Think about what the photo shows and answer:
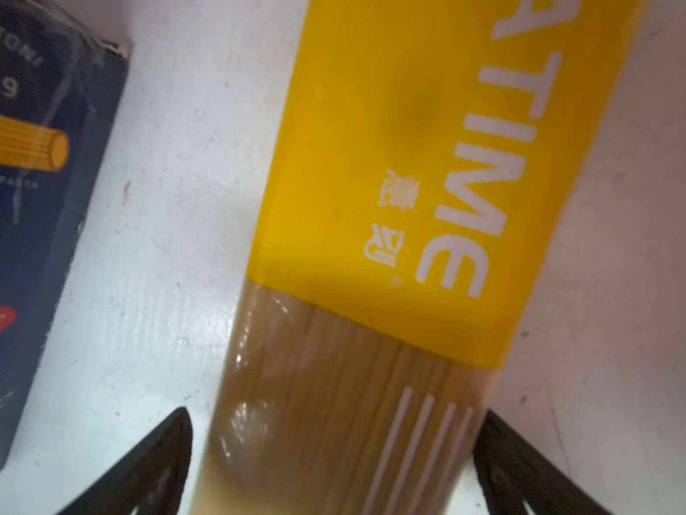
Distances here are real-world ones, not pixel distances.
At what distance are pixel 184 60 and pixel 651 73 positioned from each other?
5.70 inches

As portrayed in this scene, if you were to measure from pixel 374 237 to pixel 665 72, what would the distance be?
9.5 centimetres

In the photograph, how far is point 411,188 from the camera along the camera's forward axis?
0.071 meters

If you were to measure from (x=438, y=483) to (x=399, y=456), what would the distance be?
0.043ft

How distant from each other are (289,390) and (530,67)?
9.1 cm

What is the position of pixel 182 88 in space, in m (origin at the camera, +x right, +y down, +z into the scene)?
(-0.058, -0.057, 0.101)

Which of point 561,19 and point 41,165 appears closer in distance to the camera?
point 561,19

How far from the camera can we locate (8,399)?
0.113 metres

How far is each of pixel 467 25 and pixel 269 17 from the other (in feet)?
0.215

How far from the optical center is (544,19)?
2.54 inches

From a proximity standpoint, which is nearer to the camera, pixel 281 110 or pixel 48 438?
pixel 281 110

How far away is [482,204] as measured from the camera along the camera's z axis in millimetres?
69

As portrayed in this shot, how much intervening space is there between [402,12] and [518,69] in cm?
2.9

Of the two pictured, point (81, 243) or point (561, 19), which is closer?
point (561, 19)

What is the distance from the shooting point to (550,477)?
0.067 meters

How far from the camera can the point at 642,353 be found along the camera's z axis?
97mm

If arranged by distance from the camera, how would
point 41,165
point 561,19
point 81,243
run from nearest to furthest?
1. point 561,19
2. point 41,165
3. point 81,243

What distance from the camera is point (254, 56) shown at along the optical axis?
0.320ft

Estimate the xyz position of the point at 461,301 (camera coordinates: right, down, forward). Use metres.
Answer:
(0.028, 0.010, 0.072)

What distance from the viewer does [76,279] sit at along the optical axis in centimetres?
11.5

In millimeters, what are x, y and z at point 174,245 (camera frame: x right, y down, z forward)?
(-65, -4, 109)

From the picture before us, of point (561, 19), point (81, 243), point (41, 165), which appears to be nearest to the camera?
point (561, 19)

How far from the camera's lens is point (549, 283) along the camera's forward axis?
97mm
